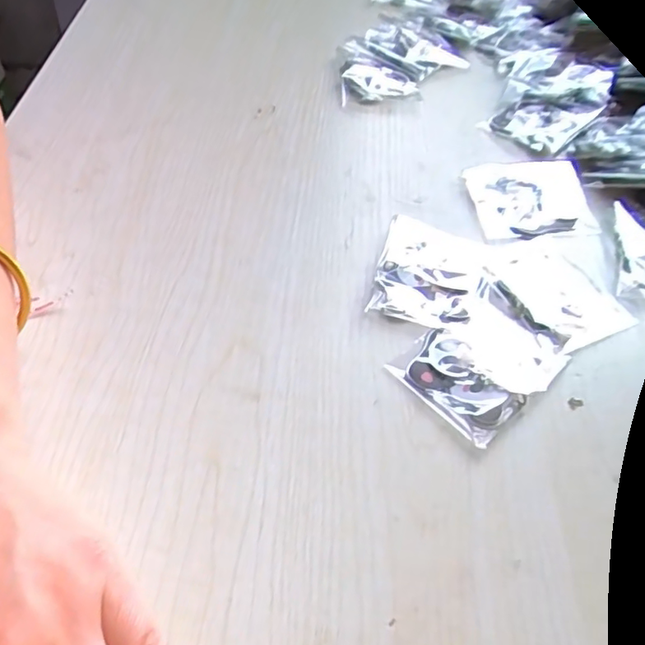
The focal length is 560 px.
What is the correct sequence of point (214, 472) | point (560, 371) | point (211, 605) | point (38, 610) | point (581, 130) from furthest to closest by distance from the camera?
point (581, 130) > point (560, 371) > point (214, 472) > point (211, 605) > point (38, 610)

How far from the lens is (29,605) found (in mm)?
161

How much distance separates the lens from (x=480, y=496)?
0.23 meters

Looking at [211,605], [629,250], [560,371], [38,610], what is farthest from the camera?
[629,250]

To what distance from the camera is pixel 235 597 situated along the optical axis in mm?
201

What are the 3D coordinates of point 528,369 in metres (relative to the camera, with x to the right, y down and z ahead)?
(0.096, 0.022, 0.258)

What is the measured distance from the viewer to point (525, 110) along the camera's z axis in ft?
1.25

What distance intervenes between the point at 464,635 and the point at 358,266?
6.89 inches

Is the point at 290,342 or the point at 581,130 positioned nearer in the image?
the point at 290,342

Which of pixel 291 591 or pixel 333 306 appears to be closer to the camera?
pixel 291 591

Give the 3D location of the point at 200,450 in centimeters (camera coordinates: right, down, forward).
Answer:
(-5.1, 5.4, 23.4)

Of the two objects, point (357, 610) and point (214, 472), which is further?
point (214, 472)

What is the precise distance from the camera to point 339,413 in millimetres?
247

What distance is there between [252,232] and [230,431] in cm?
12.2

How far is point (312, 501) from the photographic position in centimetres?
22.3

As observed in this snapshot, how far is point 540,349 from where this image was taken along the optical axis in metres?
0.27

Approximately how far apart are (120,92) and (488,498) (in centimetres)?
35.8

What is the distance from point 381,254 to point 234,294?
3.18 inches

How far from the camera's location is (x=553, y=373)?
0.851 ft

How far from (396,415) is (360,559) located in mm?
63

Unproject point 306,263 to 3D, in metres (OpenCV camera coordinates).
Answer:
(-0.009, -0.032, 0.299)

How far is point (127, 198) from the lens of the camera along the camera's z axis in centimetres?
32.3

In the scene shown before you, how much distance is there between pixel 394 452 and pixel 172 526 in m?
0.09
